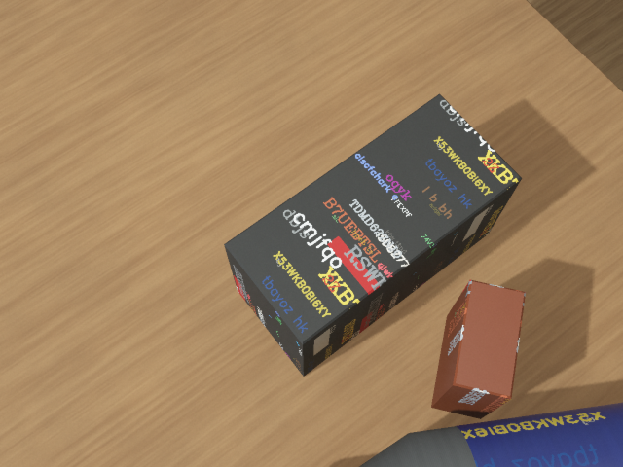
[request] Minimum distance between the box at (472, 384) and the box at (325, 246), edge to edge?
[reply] around 2 centimetres
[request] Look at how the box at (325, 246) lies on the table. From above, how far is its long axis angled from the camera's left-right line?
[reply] around 38°
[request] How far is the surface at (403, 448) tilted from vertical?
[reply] around 27°
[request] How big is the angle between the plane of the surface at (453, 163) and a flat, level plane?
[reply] around 0°
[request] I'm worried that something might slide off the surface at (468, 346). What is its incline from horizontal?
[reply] around 0°
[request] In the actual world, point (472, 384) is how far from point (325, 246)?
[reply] around 8 centimetres
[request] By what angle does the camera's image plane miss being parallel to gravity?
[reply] around 68°
